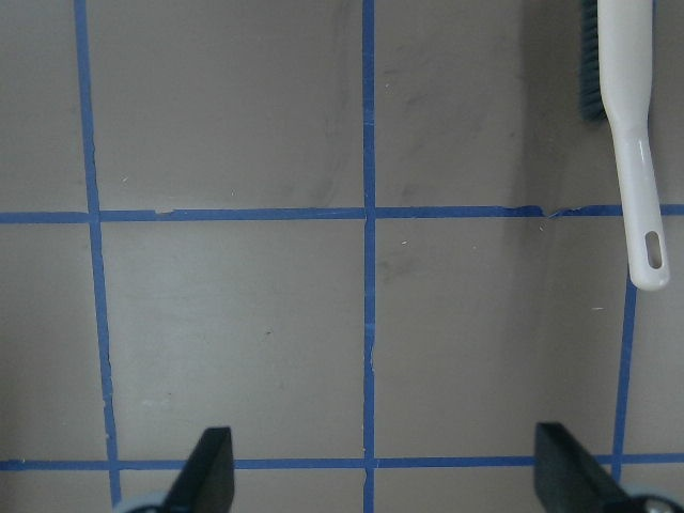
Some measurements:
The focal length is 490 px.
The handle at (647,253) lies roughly 30cm from the fingertips.
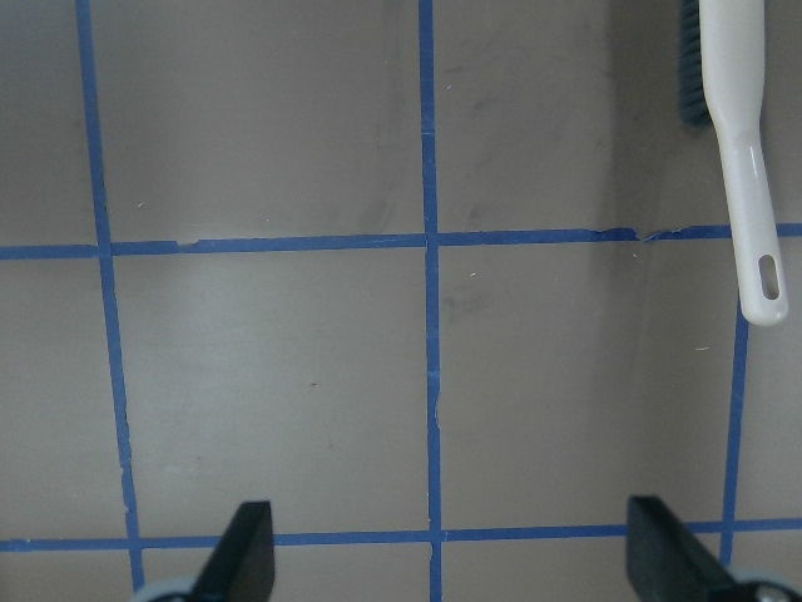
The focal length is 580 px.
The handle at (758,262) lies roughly 30cm from the fingertips.
